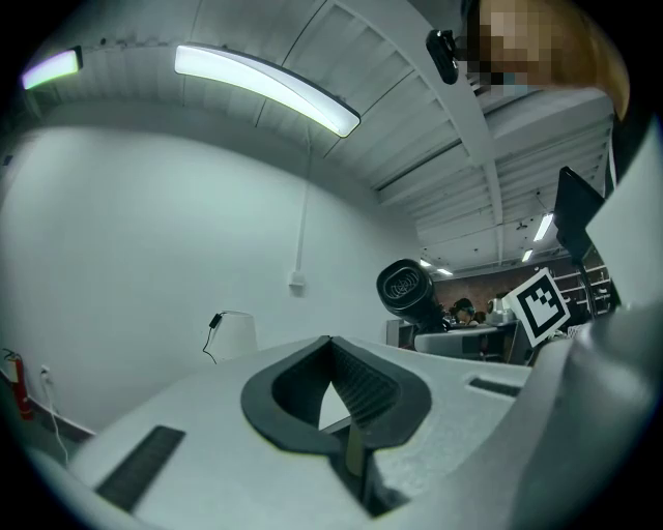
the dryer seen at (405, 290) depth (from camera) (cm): 17
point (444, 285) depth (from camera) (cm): 627
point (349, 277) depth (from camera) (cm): 132
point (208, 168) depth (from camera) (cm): 77
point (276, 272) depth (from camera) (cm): 96
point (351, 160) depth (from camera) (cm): 146
